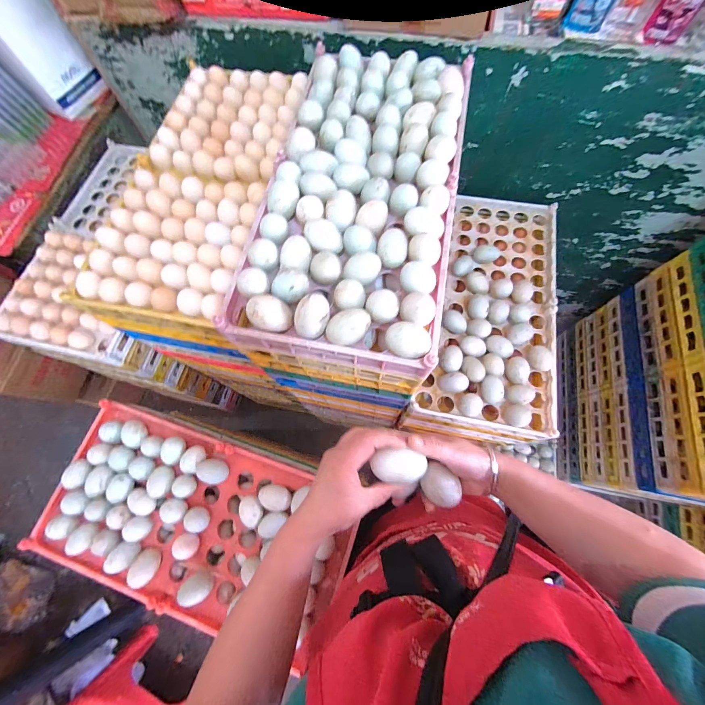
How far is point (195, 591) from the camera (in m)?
0.529
